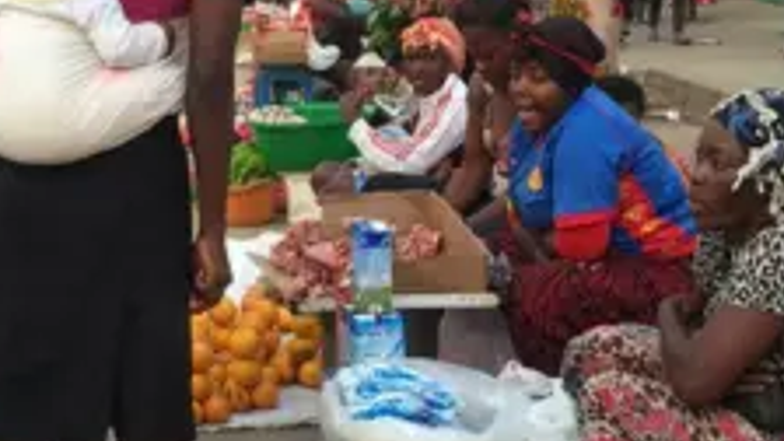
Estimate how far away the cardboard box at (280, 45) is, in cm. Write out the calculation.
Opposite edges: (252, 46), (307, 46)
Real size ≈ 32.9 cm
Size in pixels = 307 - 252 = 55 px
Focal length ≈ 1360 px
Depth = focal length * real size / size in pixels = 1360 * 32.9 / 55 = 813.5 cm
